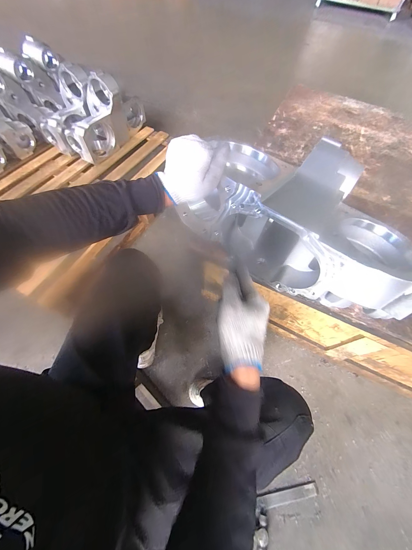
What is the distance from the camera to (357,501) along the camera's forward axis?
2.342 ft

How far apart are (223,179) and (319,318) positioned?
0.567 meters

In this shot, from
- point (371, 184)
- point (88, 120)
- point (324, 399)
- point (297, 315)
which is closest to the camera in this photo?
point (371, 184)

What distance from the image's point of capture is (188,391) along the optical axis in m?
0.794

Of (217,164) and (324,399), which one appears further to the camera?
(324,399)

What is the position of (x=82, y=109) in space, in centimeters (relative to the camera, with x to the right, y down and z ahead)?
(-60.1, -80.9, 102.7)

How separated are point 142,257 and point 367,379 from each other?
1017mm

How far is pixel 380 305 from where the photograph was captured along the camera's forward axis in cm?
33.2

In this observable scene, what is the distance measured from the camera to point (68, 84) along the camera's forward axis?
989 millimetres

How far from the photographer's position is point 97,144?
1.127 meters

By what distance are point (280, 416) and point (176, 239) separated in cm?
85.9

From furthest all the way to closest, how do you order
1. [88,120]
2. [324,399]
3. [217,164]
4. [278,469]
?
1. [88,120]
2. [324,399]
3. [278,469]
4. [217,164]

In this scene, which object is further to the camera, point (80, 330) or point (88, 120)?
point (88, 120)

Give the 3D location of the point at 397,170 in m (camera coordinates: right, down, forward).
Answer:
(0.583, -0.320, 0.619)

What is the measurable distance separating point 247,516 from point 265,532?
24.45 inches

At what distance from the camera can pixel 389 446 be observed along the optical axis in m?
0.769

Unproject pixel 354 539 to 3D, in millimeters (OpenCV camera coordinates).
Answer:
(433, 756, 683)

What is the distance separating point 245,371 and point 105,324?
30.78 inches

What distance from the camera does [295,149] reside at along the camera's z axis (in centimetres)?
65.9

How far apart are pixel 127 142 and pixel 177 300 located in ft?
3.034

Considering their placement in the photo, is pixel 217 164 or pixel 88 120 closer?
pixel 217 164

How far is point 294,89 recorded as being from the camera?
81.8 centimetres

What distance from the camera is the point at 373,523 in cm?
69.1
